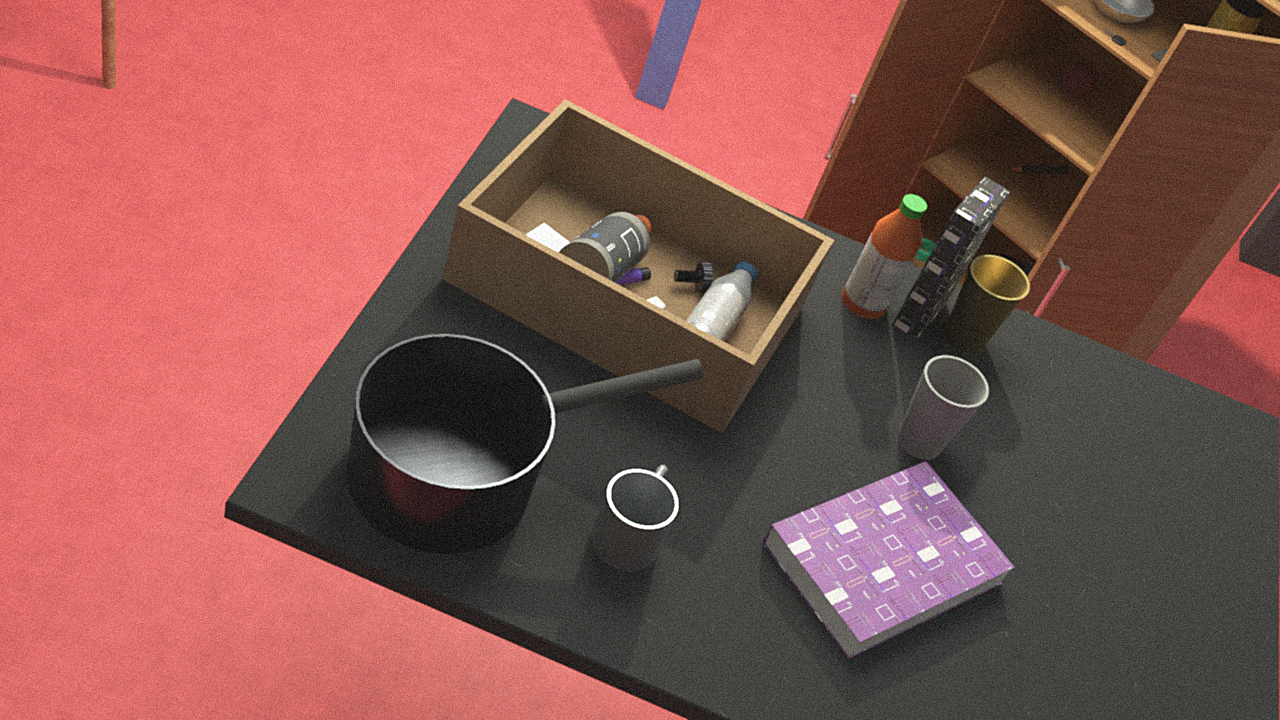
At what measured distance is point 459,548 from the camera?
4.886ft

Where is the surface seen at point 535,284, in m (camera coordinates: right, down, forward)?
(-0.120, -0.086, 1.686)

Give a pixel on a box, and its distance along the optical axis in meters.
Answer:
[951, 257], 1.792 meters

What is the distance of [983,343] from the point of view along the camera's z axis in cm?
188.6

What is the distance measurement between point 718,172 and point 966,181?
0.731m

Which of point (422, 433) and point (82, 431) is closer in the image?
point (422, 433)

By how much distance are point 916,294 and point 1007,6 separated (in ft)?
3.609

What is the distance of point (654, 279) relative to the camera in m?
1.838

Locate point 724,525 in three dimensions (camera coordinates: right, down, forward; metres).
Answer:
(0.092, 0.181, 1.607)

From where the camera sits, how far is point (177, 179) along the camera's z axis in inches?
120.42

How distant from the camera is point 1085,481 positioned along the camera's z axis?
1.794 m

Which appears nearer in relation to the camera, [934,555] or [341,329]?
[934,555]

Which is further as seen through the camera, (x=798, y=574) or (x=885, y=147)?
(x=885, y=147)

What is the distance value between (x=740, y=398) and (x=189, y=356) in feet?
4.730

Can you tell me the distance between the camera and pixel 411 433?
5.179ft

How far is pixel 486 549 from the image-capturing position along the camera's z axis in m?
1.508

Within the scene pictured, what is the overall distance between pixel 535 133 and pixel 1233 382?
2309 mm

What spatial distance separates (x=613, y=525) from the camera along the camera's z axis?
1493 millimetres
